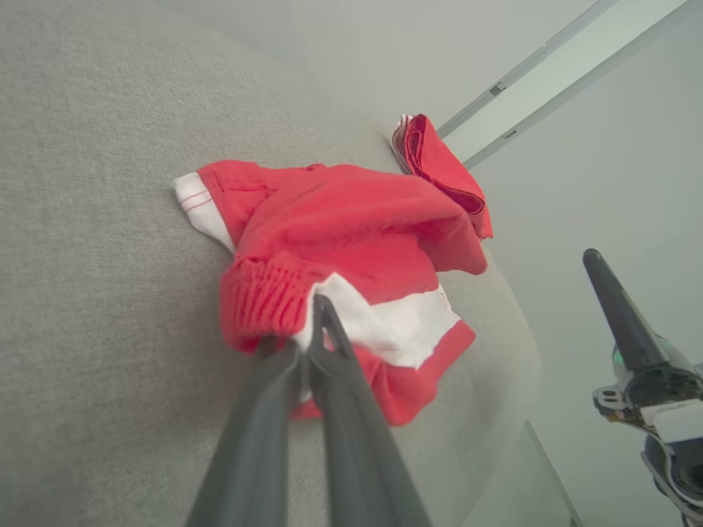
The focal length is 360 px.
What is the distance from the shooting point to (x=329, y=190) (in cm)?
17.1

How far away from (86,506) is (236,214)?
13.8 cm

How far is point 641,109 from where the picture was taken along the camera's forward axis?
0.865 metres

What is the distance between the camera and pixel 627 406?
0.811 ft

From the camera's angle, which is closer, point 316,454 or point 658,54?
point 316,454

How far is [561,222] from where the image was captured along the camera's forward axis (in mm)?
970

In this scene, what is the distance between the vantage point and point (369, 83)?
85.1cm

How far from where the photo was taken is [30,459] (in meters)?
0.093

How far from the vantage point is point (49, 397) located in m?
0.103

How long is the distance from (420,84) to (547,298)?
64.3 cm

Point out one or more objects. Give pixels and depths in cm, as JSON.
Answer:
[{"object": "garment", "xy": [348, 242], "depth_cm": 17.5}]

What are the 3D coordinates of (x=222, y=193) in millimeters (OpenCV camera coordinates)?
(-68, -37, 185)

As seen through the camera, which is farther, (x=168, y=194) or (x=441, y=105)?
(x=441, y=105)

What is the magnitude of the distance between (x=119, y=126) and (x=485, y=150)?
1.047 meters

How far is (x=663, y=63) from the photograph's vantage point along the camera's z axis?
0.836m

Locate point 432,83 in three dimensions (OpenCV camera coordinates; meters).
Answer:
(0.201, -0.452, 0.939)

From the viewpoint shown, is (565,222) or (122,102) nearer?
(122,102)

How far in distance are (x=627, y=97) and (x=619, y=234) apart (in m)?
0.313
